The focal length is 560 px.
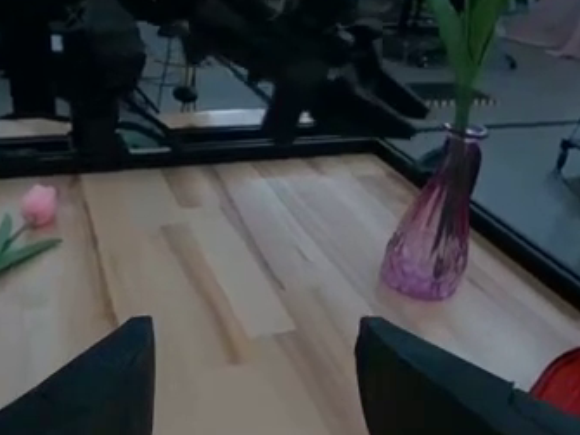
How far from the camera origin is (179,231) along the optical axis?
53.9 cm

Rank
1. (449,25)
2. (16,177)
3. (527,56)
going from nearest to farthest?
1. (449,25)
2. (16,177)
3. (527,56)

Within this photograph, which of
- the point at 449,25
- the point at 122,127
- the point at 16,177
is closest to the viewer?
the point at 449,25

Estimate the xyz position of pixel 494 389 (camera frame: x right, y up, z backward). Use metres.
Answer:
(0.027, -0.023, -0.080)

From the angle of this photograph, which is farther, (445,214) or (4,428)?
(445,214)

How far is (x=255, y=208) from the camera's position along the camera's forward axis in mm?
599

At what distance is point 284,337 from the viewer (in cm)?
42.8

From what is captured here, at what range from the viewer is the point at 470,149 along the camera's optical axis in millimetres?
461

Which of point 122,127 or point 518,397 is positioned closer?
point 518,397

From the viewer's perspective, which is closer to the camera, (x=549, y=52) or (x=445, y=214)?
(x=445, y=214)

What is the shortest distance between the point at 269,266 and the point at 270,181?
175mm

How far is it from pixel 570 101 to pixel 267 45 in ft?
13.32

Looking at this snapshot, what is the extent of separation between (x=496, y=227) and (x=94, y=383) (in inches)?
22.80

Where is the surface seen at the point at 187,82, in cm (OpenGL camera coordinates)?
(-26.1, 34.0, -141.7)

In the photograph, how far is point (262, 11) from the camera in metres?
0.45

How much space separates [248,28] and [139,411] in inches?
16.36

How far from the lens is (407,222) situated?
1.635 ft

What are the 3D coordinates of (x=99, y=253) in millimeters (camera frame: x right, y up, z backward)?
(-171, -32, -487)

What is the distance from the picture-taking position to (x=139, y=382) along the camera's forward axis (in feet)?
0.27

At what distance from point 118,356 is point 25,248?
0.44 meters

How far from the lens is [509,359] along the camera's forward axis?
1.469 ft

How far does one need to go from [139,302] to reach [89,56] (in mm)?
268

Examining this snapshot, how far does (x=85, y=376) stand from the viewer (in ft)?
0.24
